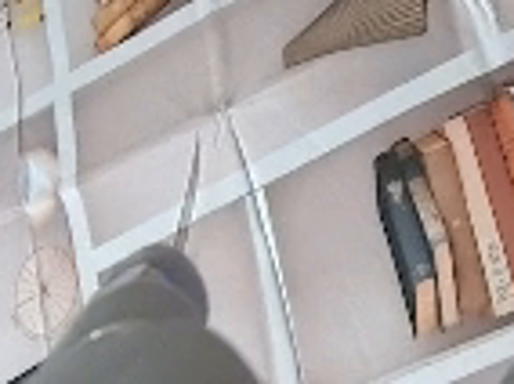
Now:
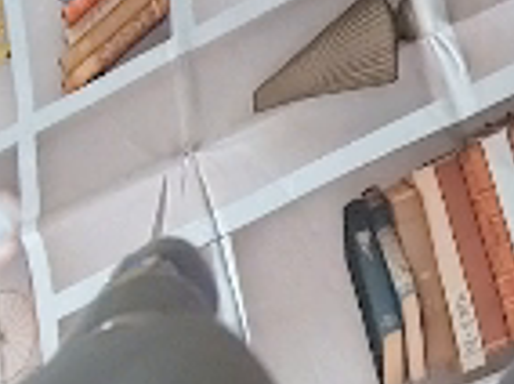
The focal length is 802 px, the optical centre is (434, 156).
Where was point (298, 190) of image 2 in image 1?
[330, 143]
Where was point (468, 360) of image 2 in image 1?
[500, 306]
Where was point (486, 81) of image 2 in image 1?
out of view
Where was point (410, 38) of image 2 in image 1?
out of view
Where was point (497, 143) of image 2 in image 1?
out of view
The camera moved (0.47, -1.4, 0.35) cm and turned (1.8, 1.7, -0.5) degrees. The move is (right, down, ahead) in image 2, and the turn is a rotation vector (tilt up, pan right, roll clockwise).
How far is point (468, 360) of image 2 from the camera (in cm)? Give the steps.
Match in image 1: (500, 306)
Lens distortion: small, but non-square pixels can throw off triangulation
Depth ≈ 48.9 cm
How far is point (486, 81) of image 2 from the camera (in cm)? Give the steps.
Match in image 1: out of view, so can't triangulate
Depth ≈ 53.2 cm
